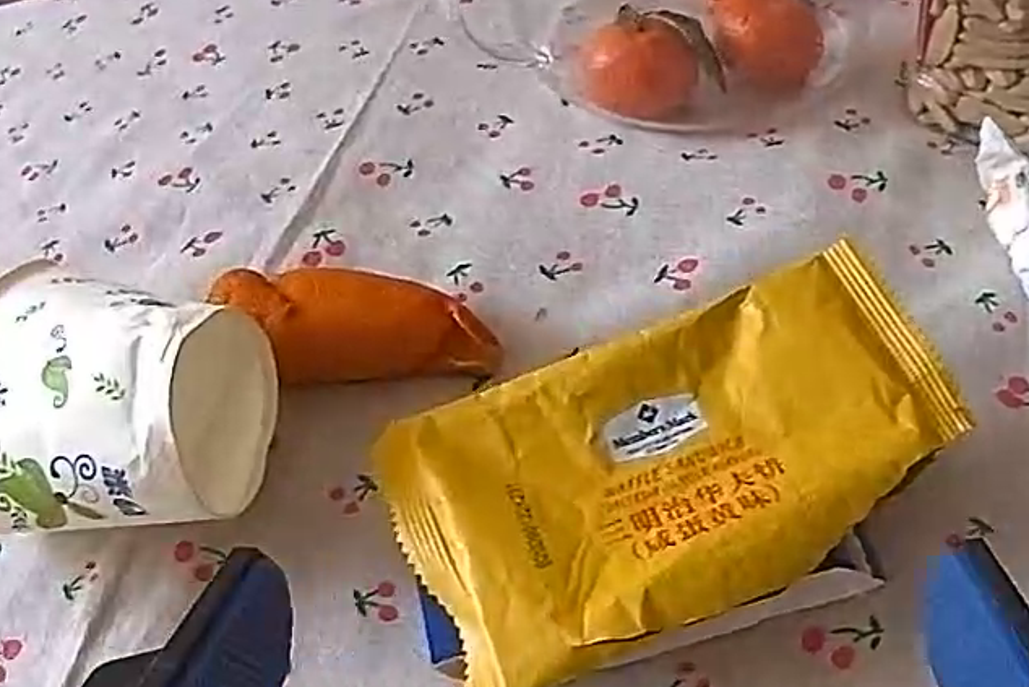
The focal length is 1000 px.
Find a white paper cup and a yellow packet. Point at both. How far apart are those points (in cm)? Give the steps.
White paper cup: at (81, 398), depth ≈ 21.2 cm
Yellow packet: at (659, 479), depth ≈ 22.0 cm
Difference in the image plane ≈ 13.6 cm
Depth difference = 22.0 - 21.2 = 0.8 cm
Distance = √(difference in the image plane² + depth difference²) = √(13.6² + 0.8²) = 13.6 cm
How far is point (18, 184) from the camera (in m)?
0.355
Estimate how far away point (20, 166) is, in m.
0.363
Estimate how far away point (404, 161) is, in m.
0.341
